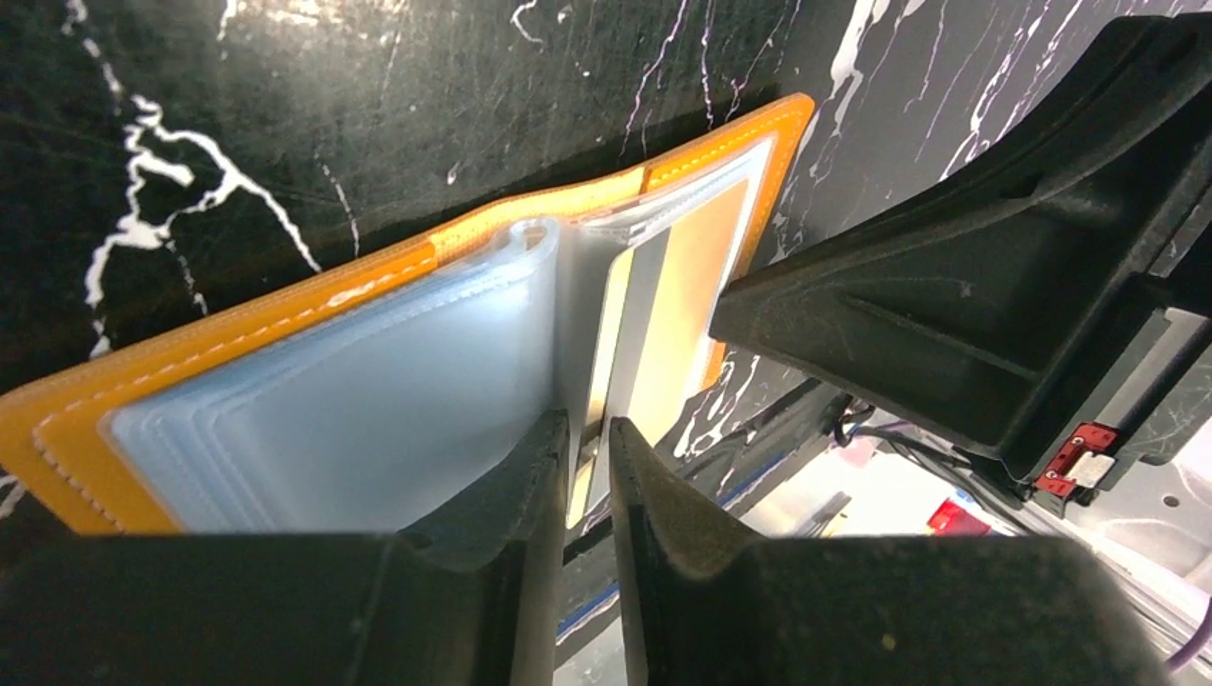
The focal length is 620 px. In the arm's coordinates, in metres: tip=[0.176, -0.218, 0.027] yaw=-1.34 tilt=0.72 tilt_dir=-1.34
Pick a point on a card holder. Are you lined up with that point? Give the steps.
Card holder: pixel (318, 410)
Where the gripper would land if lowered straight down: (585, 422)
Gap right in the image ≈ -0.049 m
Gap up in the image ≈ 0.048 m
Image right, in the arm's axes = (cos(yaw), sin(yaw)) = (cos(-1.34), sin(-1.34)) = (0.229, -0.973)
Image up, in the arm's axes = (-sin(yaw), cos(yaw)) = (0.973, 0.229)
Move = gap right × image right + gap up × image up = -0.049 × (0.229, -0.973) + 0.048 × (0.973, 0.229) = (0.035, 0.059) m
Goal = tip + move = (0.176, -0.218) + (0.035, 0.059) = (0.211, -0.159) m
Length of the move = √(0.035² + 0.059²) = 0.069 m
Lined up (within 0.02 m)? 0.069 ≥ 0.02, so no
